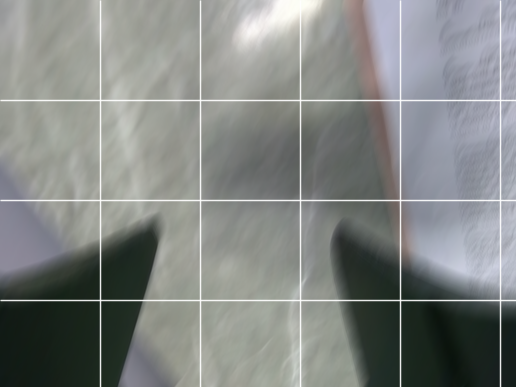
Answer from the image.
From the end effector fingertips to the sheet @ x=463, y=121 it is 0.107 m.
